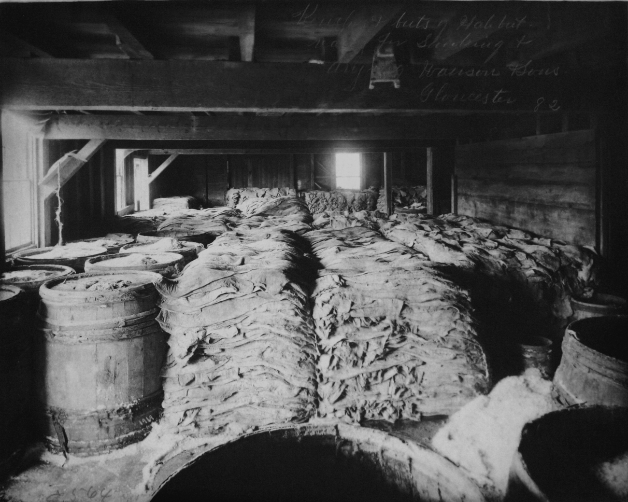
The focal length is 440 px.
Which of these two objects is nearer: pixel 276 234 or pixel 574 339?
pixel 574 339

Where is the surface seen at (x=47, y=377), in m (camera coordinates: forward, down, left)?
(3.16, 0.90, 1.91)

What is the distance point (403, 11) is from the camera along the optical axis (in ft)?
9.70

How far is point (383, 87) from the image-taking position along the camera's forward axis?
370 cm

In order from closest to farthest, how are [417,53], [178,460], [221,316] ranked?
[178,460] < [221,316] < [417,53]

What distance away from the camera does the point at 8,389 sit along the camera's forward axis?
9.88 ft

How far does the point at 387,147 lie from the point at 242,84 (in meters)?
6.17

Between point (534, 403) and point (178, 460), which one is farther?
point (534, 403)

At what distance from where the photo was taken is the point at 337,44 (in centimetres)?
379

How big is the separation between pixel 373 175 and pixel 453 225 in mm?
13176

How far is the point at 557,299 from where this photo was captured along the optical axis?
4453 mm

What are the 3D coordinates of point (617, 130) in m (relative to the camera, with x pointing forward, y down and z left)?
(4.45, -1.22, -3.06)

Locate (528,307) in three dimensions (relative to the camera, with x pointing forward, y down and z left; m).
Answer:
(4.39, 0.56, -2.13)

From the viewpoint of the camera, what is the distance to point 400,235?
5527 millimetres

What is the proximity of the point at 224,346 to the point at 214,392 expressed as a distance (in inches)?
14.8

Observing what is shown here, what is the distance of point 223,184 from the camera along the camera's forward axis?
19406 millimetres

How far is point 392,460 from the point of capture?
171cm

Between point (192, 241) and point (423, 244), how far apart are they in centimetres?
321

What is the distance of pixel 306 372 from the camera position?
10.4ft

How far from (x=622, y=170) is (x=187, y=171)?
685 inches

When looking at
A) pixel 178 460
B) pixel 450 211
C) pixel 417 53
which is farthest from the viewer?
pixel 450 211

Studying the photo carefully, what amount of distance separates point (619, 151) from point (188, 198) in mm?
14181

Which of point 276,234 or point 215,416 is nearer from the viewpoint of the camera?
point 215,416
